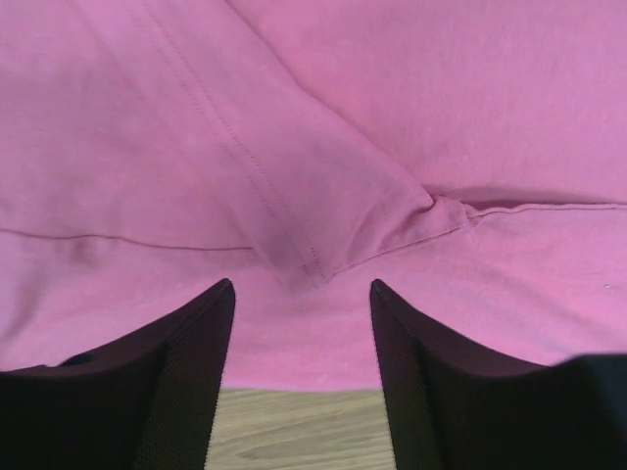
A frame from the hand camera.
(1) distance from camera to point x=130, y=21, in inches?
Solution: 5.8 inches
(2) How big is the depth gap between point x=200, y=247 and point x=314, y=70, in inches?
Solution: 1.2 inches
(3) Report the depth value at point x=287, y=242. In inches, please.
Solution: 7.5 inches
(4) Distance of point x=157, y=365 relative to point x=200, y=247, in inches?
Solution: 4.6 inches
(5) As seen in the photo, which lies farther from the camera: point x=570, y=97 or point x=157, y=365?
Solution: point x=570, y=97
(6) Estimate depth: point x=500, y=300. In inches, please.
Solution: 8.3 inches
